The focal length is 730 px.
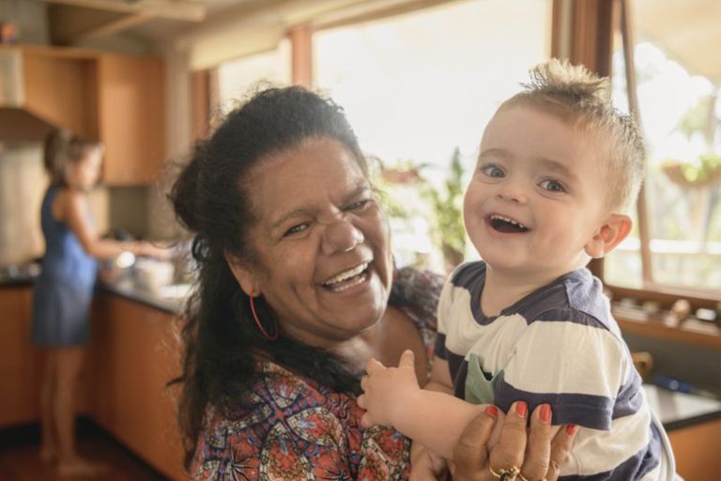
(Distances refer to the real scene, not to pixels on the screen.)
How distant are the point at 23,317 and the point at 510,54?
118 inches

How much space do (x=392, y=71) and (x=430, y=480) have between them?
114 inches

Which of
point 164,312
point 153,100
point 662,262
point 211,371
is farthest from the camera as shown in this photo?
point 153,100

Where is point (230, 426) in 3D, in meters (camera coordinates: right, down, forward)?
(-0.20, 0.29, 1.13)

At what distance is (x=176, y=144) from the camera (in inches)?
208

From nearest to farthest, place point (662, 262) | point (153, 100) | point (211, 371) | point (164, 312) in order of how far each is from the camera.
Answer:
1. point (211, 371)
2. point (662, 262)
3. point (164, 312)
4. point (153, 100)

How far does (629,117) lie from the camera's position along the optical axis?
106 centimetres

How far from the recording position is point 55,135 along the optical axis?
363cm

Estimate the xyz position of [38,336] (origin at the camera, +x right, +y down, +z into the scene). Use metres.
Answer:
(-1.66, 0.50, 3.77)

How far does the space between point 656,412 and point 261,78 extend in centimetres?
128

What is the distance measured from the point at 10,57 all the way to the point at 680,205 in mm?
4056

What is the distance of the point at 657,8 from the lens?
8.44ft

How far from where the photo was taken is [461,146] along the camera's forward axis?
325cm

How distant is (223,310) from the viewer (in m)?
1.34

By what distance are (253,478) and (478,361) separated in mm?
375

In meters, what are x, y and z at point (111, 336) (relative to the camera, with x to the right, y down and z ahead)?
(-1.38, 0.53, 4.05)

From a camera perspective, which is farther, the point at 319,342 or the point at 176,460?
the point at 176,460

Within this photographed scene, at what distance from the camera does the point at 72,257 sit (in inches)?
148

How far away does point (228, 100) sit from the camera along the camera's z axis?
4.58ft

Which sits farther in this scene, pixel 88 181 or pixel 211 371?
pixel 88 181

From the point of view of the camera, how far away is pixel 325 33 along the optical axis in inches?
161

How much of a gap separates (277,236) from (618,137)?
1.81ft

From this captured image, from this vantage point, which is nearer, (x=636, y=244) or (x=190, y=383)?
(x=190, y=383)
